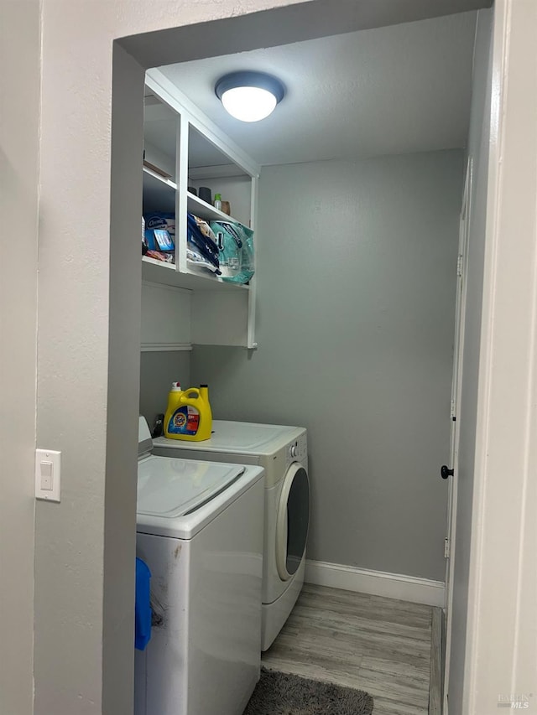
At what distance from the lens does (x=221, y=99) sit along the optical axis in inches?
75.7

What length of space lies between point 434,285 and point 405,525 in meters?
1.33

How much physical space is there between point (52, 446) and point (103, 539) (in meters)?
0.23

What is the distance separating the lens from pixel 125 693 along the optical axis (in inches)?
43.8

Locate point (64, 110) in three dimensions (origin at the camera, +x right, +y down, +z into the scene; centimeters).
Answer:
(-43, -52, 101)

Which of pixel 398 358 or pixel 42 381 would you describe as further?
pixel 398 358

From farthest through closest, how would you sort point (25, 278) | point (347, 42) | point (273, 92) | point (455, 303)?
point (455, 303)
point (273, 92)
point (347, 42)
point (25, 278)

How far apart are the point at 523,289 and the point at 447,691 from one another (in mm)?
1570

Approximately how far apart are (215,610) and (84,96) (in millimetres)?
1442

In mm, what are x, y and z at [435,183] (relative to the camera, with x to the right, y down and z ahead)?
(894, -927, 2537)

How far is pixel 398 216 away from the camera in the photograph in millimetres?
2602

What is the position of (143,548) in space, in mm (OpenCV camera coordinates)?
(-358, 546, 1356)

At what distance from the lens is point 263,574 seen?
207 centimetres

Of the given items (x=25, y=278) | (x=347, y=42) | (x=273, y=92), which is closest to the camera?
(x=25, y=278)

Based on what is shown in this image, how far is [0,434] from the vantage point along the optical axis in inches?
38.0

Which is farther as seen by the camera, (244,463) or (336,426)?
(336,426)

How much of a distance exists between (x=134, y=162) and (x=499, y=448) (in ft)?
3.06

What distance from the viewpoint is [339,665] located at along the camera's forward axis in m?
2.09

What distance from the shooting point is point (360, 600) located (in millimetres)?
2631

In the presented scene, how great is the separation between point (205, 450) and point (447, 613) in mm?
1212

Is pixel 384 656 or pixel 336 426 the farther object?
pixel 336 426

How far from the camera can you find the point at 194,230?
2.12 meters

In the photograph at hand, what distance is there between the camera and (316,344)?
2.77m
